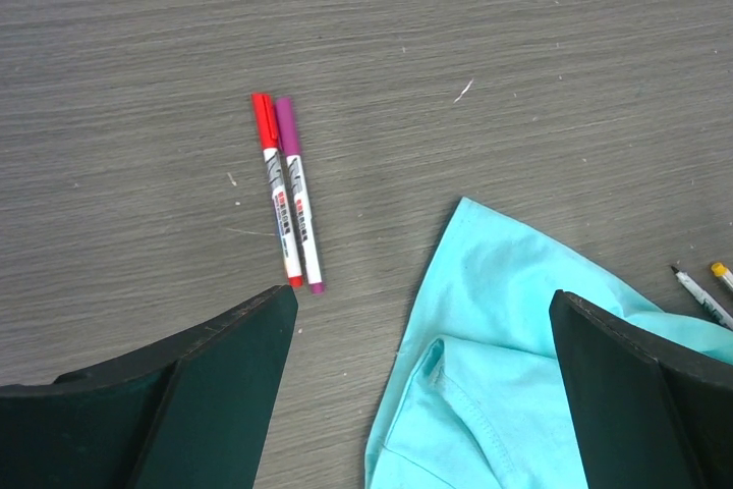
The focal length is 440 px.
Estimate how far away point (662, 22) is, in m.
0.377
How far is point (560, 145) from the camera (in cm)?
35.7
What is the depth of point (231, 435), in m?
0.101
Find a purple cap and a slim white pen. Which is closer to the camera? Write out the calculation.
Purple cap: pixel (285, 114), depth ≈ 31.1 cm
Slim white pen: pixel (714, 308), depth ≈ 36.8 cm
Depths: 31.1 < 36.8
Closer: purple cap
